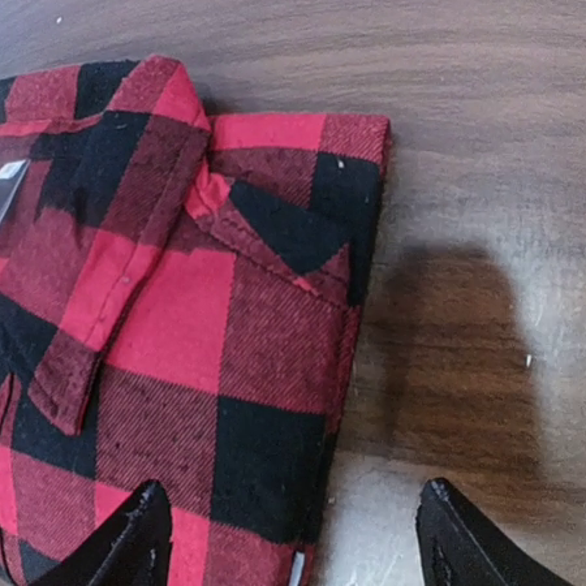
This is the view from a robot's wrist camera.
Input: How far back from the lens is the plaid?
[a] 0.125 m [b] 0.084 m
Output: a
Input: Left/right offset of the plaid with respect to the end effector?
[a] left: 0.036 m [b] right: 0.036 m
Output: a
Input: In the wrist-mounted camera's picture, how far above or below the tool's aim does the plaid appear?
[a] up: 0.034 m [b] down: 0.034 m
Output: a
